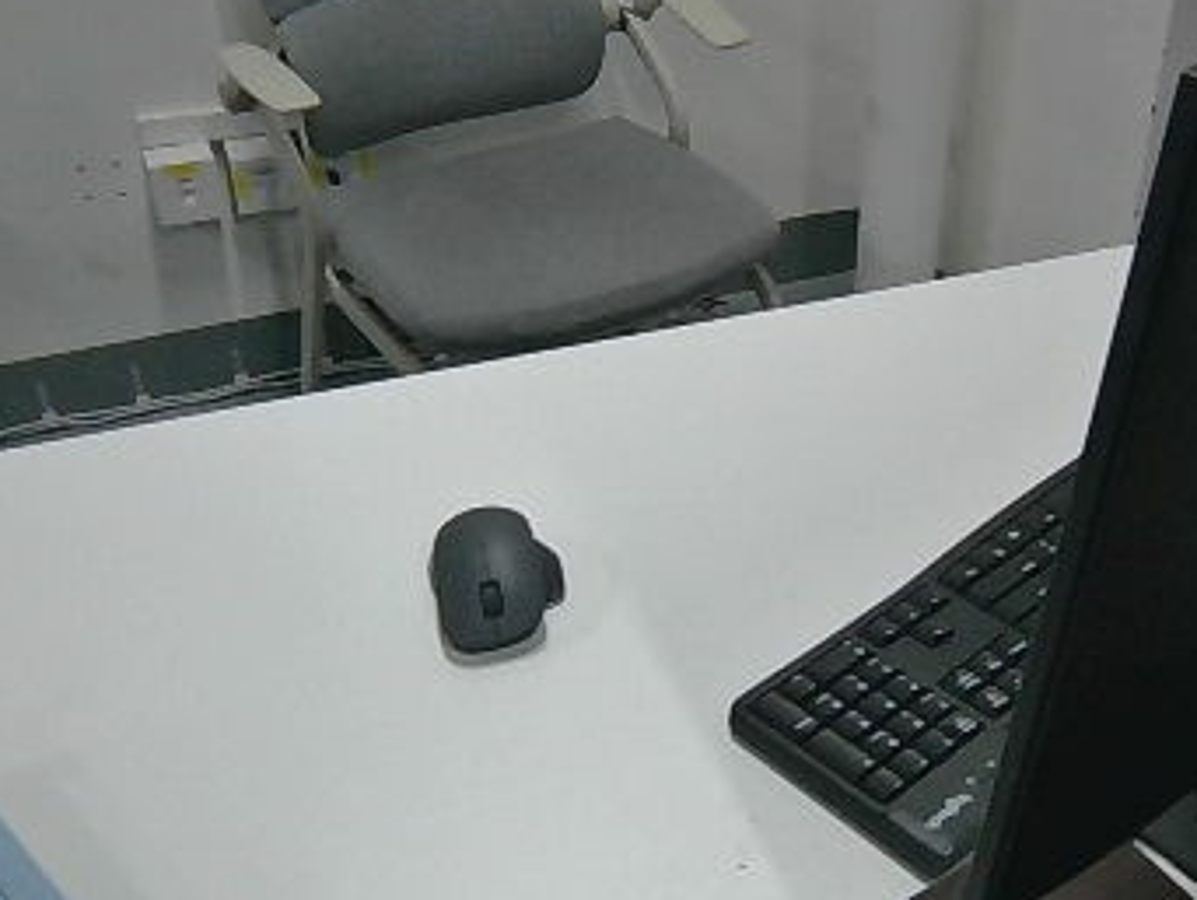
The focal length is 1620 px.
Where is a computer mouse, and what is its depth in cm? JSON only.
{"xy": [495, 579], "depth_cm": 87.0}
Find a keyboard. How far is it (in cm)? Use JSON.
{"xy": [890, 719], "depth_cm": 80.9}
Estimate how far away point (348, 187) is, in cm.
194.8
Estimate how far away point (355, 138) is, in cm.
201.5
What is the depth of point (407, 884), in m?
0.75
